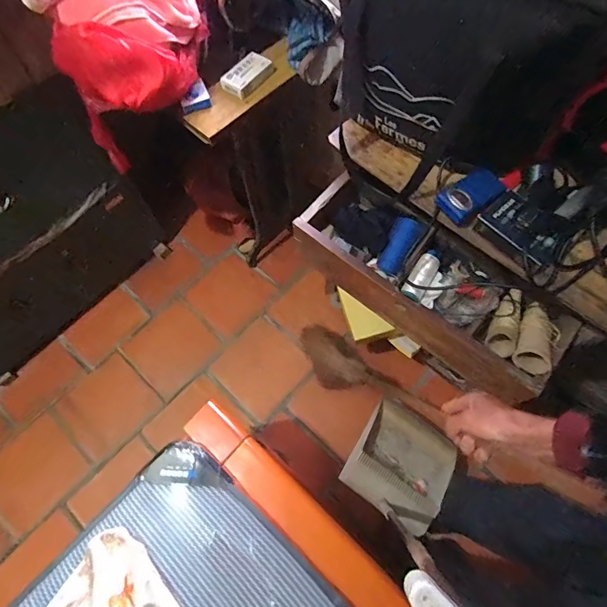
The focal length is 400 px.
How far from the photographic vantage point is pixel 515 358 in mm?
657

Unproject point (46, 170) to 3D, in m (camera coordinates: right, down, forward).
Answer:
(-0.850, -0.439, 1.307)

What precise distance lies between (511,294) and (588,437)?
0.355 m

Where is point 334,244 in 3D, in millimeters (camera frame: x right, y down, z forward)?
(59, -112, 757)

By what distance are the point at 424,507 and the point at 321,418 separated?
0.453 meters

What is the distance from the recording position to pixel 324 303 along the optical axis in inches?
60.29

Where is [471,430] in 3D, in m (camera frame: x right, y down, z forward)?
(0.206, 0.156, 0.486)

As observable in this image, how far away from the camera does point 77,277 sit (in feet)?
4.943

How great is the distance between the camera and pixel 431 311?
71.9 cm

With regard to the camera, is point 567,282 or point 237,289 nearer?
point 567,282

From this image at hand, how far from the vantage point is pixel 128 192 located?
1473 mm

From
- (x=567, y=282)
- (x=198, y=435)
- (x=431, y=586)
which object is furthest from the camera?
(x=198, y=435)

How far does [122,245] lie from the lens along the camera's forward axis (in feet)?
5.117

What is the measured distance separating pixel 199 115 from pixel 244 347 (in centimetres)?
83.2

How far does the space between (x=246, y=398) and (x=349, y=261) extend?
0.839 meters

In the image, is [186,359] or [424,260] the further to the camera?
[186,359]

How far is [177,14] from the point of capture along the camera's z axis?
2.722ft

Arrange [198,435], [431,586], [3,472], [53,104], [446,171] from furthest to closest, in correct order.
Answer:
[3,472] → [53,104] → [198,435] → [446,171] → [431,586]

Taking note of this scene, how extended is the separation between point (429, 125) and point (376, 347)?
91.2 centimetres

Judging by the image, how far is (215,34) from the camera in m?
0.997

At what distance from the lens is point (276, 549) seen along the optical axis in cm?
74.2

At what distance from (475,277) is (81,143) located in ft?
4.253
